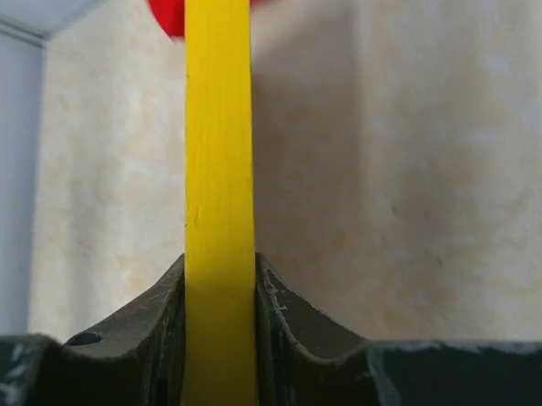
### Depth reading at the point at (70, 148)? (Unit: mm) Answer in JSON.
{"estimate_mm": 698}

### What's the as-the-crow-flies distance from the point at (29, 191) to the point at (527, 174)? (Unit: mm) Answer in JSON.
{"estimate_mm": 881}

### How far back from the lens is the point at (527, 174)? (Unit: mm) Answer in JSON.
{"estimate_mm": 298}

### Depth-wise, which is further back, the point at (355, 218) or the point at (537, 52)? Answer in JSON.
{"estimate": "point at (355, 218)"}

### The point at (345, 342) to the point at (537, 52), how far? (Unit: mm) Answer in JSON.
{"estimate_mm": 320}

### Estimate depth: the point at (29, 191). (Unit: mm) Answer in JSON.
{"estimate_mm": 815}

